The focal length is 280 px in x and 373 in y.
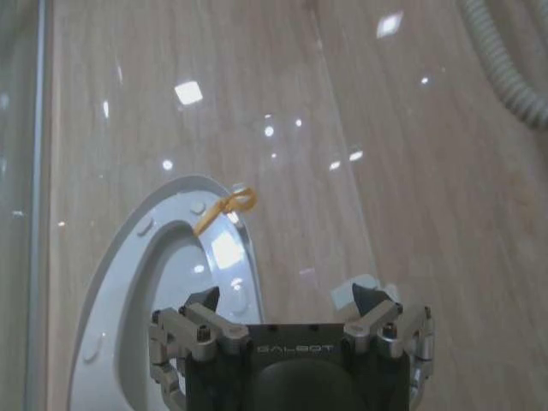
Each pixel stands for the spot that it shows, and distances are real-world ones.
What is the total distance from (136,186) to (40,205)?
34.5 centimetres

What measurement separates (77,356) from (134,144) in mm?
615

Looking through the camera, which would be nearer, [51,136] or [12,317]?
[12,317]

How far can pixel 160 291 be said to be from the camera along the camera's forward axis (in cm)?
61.4

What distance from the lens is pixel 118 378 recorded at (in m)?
0.510

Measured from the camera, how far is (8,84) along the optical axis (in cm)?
104.1

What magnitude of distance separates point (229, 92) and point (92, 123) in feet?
1.748

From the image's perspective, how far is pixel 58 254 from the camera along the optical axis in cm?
94.4

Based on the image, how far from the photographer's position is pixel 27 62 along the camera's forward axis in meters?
1.074

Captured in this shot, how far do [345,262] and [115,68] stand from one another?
1021mm

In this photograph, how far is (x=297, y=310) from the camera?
0.819m

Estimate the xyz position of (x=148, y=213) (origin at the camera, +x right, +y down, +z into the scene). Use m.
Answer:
(-0.308, 0.005, 0.658)

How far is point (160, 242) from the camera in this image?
2.076 feet

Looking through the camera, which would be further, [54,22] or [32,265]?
[54,22]

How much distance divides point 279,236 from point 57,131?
912 millimetres

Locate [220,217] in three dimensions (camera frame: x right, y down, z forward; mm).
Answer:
(-124, 11, 598)

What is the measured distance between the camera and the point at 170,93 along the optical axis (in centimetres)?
102.0

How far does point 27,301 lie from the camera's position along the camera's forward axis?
33.99 inches

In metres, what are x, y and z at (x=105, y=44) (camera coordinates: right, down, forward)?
(-0.693, -0.500, 1.104)

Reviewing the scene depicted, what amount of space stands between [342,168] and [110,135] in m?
0.840
